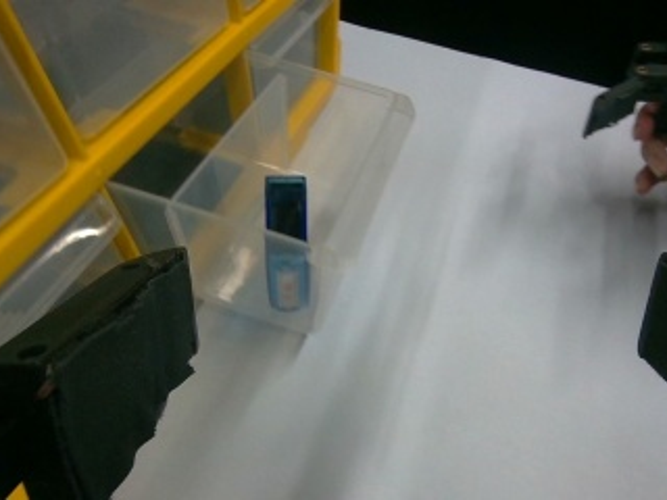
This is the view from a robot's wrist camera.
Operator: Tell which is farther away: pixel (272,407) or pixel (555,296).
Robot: pixel (555,296)
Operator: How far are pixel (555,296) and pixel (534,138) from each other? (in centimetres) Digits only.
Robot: 16.9
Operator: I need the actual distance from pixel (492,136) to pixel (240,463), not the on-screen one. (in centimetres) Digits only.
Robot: 32.3
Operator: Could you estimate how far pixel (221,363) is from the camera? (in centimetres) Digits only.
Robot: 25.7
